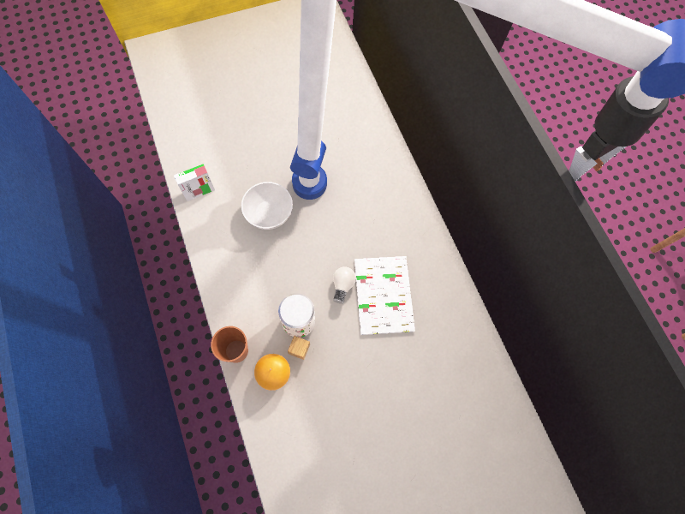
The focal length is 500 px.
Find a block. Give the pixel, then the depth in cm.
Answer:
(299, 348), 107.4 cm

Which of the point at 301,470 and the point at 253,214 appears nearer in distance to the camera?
the point at 301,470

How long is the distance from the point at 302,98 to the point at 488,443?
79.4 cm

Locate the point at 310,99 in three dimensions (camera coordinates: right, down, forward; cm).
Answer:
(-5.7, -27.9, 88.7)

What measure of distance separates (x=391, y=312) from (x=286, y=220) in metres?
0.32

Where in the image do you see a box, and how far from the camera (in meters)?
(194, 182), 1.164 meters

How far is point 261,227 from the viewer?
115.2 centimetres

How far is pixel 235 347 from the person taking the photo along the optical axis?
43.38 inches

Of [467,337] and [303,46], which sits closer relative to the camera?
[303,46]

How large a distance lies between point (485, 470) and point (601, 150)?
2.201 ft

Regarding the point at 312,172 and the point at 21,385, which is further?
the point at 312,172

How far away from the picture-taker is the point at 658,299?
2.08 metres

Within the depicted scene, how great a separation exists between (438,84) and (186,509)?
1472 millimetres

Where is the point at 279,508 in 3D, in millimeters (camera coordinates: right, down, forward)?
(-126, 504, 1001)

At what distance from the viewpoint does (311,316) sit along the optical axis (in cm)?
102.4

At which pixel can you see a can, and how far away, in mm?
(297, 314), 1024 mm

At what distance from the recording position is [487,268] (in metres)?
1.29

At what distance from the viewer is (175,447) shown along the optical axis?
1.70 m

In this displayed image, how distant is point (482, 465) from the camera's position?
104.2 centimetres

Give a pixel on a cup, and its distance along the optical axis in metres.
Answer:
(229,344), 1.103 metres

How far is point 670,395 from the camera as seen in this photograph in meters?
0.80
